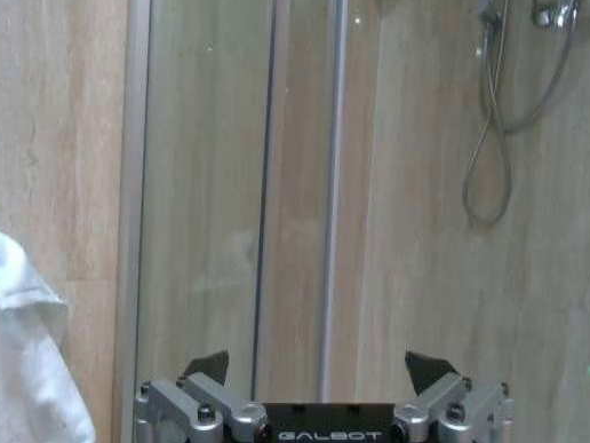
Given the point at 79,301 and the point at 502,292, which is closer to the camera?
the point at 79,301

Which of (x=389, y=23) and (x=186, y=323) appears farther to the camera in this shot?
(x=389, y=23)

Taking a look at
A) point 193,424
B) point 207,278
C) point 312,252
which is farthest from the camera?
point 207,278

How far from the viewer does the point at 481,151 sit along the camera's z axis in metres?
1.065

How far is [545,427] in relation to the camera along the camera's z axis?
921 mm

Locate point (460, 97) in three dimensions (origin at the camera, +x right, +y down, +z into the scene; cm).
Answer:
(49.7, -27.8, 111.5)

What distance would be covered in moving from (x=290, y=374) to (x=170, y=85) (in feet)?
1.466

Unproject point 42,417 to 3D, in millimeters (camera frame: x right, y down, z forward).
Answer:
(-408, 237, 591)

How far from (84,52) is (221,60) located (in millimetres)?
290

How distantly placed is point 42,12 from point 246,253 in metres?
0.472

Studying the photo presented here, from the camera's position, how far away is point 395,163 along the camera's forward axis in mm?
1249

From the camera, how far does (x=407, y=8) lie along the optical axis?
49.33 inches

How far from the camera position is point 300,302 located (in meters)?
0.449

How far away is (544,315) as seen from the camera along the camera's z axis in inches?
36.91

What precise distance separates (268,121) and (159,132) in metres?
0.309

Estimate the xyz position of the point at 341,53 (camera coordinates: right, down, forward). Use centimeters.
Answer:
(5.5, -14.8, 44.1)

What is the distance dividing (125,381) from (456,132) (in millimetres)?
1009

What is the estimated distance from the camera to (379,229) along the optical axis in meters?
1.273

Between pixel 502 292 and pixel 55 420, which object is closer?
pixel 55 420

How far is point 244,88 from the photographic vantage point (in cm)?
51.0

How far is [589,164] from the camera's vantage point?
2.943 feet

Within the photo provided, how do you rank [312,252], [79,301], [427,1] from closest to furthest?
[312,252] < [79,301] < [427,1]

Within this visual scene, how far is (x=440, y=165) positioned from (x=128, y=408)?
38.23 inches
